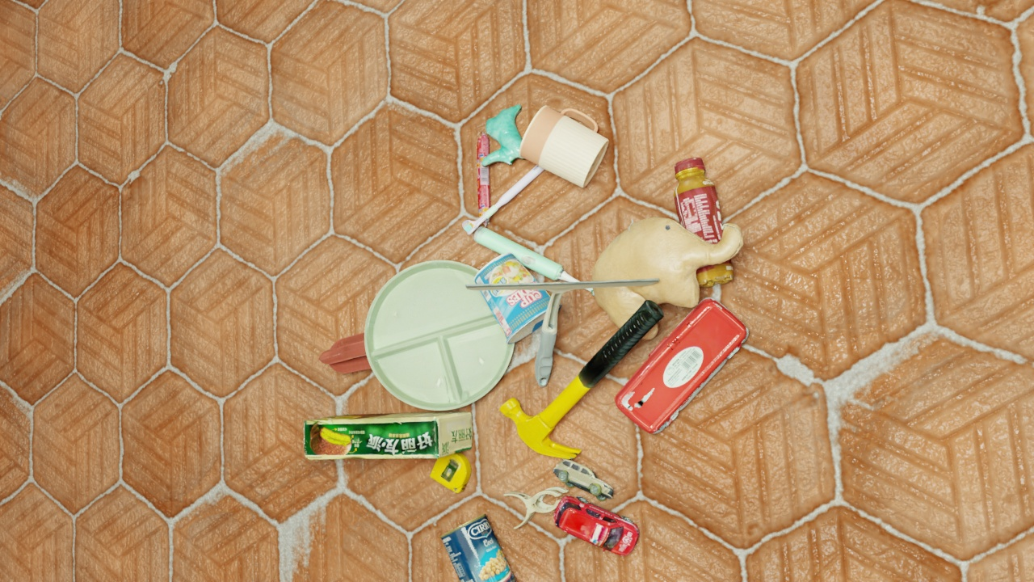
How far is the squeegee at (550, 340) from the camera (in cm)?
102.5
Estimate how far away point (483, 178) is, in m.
1.159
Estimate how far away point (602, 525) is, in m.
1.008
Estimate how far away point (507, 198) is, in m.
1.127
